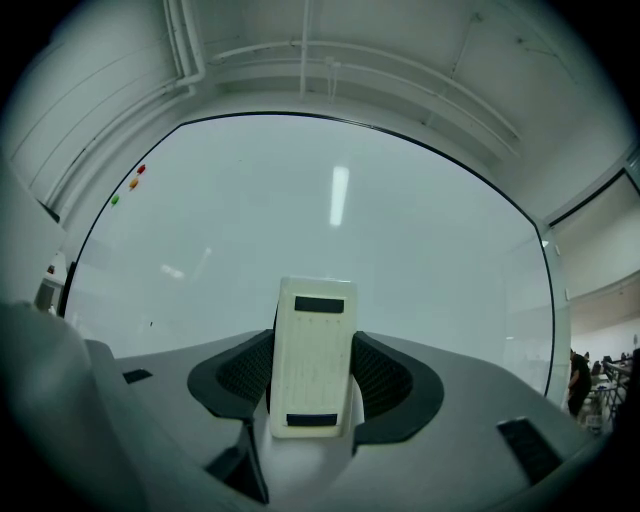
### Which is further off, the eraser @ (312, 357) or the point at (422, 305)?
the point at (422, 305)

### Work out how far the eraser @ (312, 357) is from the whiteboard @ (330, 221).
124 mm

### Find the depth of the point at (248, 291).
126 mm

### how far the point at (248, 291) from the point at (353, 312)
92 mm

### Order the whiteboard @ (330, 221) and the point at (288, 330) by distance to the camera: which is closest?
the point at (288, 330)

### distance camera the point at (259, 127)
247 mm

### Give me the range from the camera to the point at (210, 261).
136 mm

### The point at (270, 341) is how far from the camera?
85 mm

